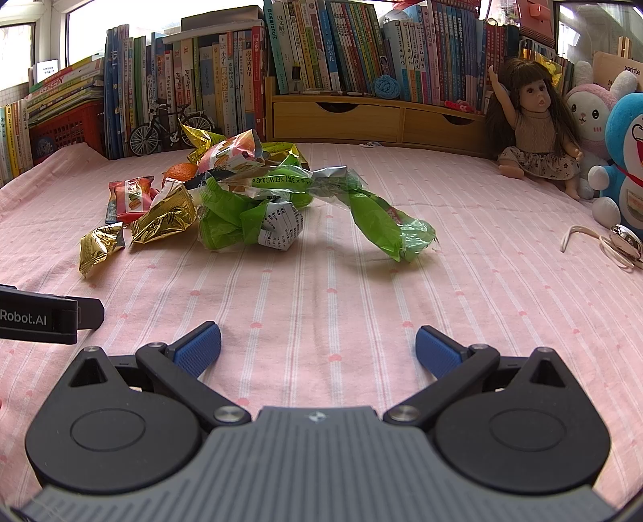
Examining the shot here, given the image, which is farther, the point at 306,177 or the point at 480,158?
the point at 480,158

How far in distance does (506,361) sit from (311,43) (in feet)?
1.977

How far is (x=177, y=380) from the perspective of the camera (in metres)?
0.066

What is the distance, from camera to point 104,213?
0.883 feet

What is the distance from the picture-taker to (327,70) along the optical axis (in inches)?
19.84

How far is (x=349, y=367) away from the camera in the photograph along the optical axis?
0.137 metres

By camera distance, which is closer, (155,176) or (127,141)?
(155,176)

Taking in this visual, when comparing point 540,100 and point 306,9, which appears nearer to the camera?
point 540,100

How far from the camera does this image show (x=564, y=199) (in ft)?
1.154

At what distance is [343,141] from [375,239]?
0.382 meters

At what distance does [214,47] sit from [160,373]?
60.3cm

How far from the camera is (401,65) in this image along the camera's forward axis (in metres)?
0.461

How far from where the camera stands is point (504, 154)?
45.3 cm

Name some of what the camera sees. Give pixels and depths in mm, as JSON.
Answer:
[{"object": "doll", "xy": [530, 129], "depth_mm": 405}]

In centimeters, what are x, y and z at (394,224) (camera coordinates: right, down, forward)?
(4.9, -2.2, 19.1)

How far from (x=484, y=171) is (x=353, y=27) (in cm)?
37.2

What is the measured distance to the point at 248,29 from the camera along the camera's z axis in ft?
1.412

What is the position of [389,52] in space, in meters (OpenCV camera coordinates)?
(0.137, -0.399, 0.473)
